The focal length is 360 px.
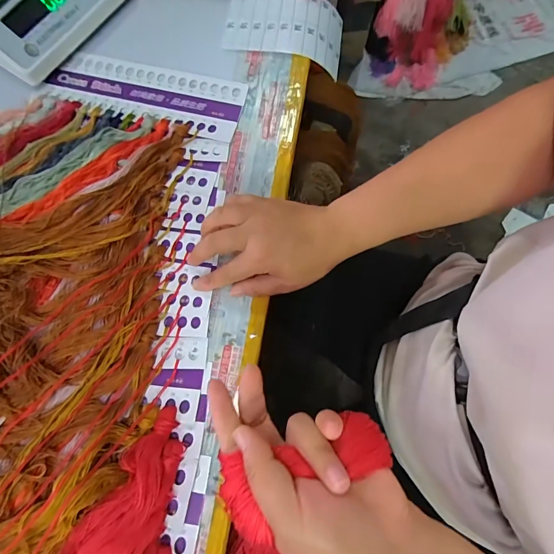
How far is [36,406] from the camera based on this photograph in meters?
0.313

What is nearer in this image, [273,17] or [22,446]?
[22,446]

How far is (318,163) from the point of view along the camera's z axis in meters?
0.739

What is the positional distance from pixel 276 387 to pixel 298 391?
0.049 m

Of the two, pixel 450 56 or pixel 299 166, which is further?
pixel 450 56

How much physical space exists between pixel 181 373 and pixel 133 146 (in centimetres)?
24.8

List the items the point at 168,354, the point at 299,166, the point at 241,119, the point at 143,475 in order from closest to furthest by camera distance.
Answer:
the point at 143,475 → the point at 168,354 → the point at 241,119 → the point at 299,166

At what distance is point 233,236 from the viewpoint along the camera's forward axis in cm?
33.0

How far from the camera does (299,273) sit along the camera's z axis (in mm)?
328

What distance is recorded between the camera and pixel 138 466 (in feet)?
0.968

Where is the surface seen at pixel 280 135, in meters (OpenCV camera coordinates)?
(0.004, -0.163, 0.411)

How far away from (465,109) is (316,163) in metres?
0.694

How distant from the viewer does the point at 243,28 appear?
0.453 metres

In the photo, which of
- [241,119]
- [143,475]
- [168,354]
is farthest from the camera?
[241,119]

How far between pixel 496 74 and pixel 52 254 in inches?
53.34

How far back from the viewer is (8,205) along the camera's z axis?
350 mm

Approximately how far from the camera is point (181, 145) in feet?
1.343

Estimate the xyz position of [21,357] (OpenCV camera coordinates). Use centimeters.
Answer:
(-22.4, 7.0, 31.3)

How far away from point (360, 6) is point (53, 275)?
40.10 inches

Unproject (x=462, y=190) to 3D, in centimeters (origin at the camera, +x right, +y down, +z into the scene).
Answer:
(15.6, -7.3, 30.1)

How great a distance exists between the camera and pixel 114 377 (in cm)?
33.0

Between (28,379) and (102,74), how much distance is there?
1.177ft
